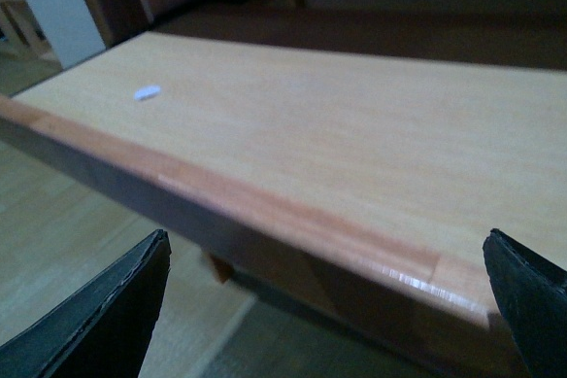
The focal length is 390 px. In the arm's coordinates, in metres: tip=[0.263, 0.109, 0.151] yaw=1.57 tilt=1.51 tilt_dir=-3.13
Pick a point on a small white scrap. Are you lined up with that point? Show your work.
Small white scrap: at (148, 92)
Spot straight below the gripper: (340, 372)
Offset right in the image: about -0.150 m
Offset up in the image: about 0.255 m
Image right, in the arm's axes = (cos(yaw), sin(yaw)) = (cos(1.57), sin(1.57)) = (0.001, 1.000)
Image up, in the arm's axes = (-sin(yaw), cos(yaw)) = (-1.000, 0.001)
Move = offset right * image right + offset up * image up = -0.150 * (0.001, 1.000) + 0.255 * (-1.000, 0.001) = (-0.255, -0.150) m
Target = tip + move = (0.263, 0.109) + (-0.255, -0.150) = (0.008, -0.041) m
Length of the move = sqrt((-0.255)^2 + (-0.150)^2) = 0.296 m
Lined up (within 0.02 m)? 0.296 >= 0.02, so no
